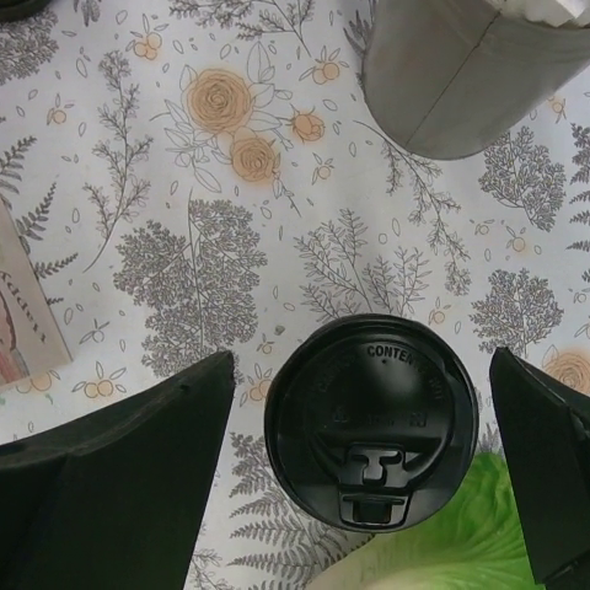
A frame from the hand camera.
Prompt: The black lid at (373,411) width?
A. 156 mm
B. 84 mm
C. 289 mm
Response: B

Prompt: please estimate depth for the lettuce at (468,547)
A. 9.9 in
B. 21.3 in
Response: A

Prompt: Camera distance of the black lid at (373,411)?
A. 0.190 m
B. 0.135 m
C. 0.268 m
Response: A

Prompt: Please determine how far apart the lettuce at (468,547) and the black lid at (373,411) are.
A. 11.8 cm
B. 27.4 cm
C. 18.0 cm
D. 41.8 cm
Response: A

